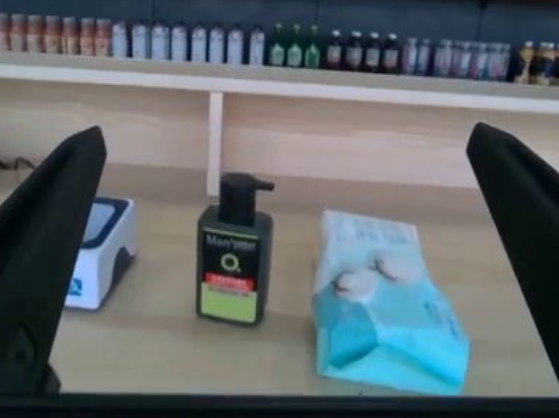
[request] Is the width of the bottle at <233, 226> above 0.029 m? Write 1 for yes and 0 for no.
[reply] 1
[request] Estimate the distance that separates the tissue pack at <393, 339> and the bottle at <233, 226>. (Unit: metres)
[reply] ~0.140 m
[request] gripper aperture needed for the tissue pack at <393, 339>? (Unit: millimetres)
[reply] Roughly 106 mm.
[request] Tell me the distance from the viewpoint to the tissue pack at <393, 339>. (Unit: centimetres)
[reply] About 32.6 cm from the camera.
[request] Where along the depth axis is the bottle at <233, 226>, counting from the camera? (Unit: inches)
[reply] Somewhere near 14.4 in.
